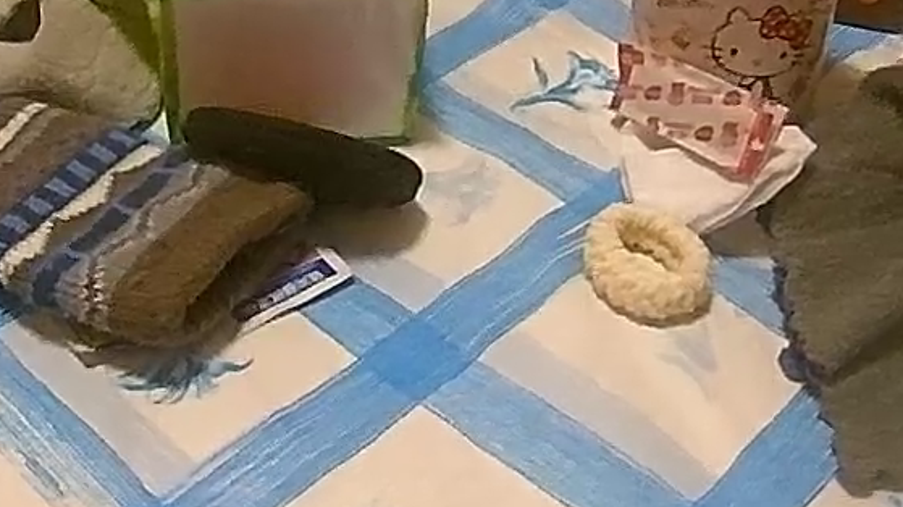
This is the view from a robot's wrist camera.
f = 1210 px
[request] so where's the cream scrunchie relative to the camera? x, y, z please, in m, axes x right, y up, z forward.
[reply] [0.097, -0.003, 0.431]
